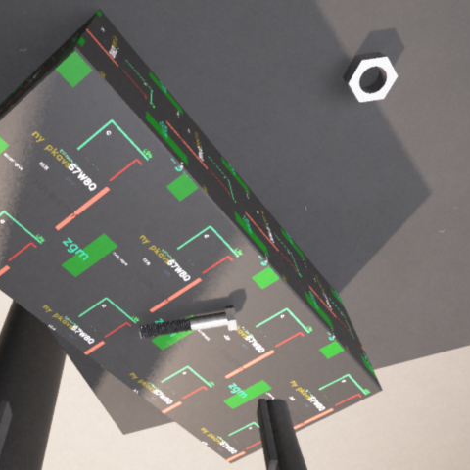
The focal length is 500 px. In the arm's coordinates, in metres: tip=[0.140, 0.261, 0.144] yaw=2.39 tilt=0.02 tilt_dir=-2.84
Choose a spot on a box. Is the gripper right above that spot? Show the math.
Box: pixel (143, 247)
Going straight down, the gripper lands at: (142, 256)
Offset right in the picture ≈ -0.001 m
Offset up in the picture ≈ 0.005 m
Picture right, in the arm's axes = (cos(yaw), sin(yaw)) = (cos(2.39), sin(2.39)) = (-0.731, 0.683)
Picture up, in the arm's axes = (-sin(yaw), cos(yaw)) = (-0.683, -0.731)
Move = offset right * picture right + offset up * picture up = -0.001 * (-0.731, 0.683) + 0.005 * (-0.683, -0.731) = (-0.003, -0.004) m
New position = tip + move = (0.140, 0.261) + (-0.003, -0.004) = (0.137, 0.257) m
Distance to move = sqrt((-0.003)^2 + (-0.004)^2) = 0.005 m
Lined up (within 0.02 m)? 0.005 < 0.02, so yes
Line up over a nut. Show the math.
Nut: pixel (379, 84)
Going straight down, the gripper lands at: (142, 256)
Offset right in the picture ≈ 0.110 m
Offset up in the picture ≈ 0.049 m
Picture right, in the arm's axes = (cos(yaw), sin(yaw)) = (cos(2.39), sin(2.39)) = (-0.731, 0.683)
Picture up, in the arm's axes = (-sin(yaw), cos(yaw)) = (-0.683, -0.731)
Move = offset right * picture right + offset up * picture up = 0.110 * (-0.731, 0.683) + 0.049 * (-0.683, -0.731) = (-0.114, 0.039) m
New position = tip + move = (0.140, 0.261) + (-0.114, 0.039) = (0.026, 0.300) m
Distance to move = sqrt((-0.114)^2 + 0.039^2) = 0.120 m
Already lined up (within 0.02 m)? 0.120 >= 0.02, so no
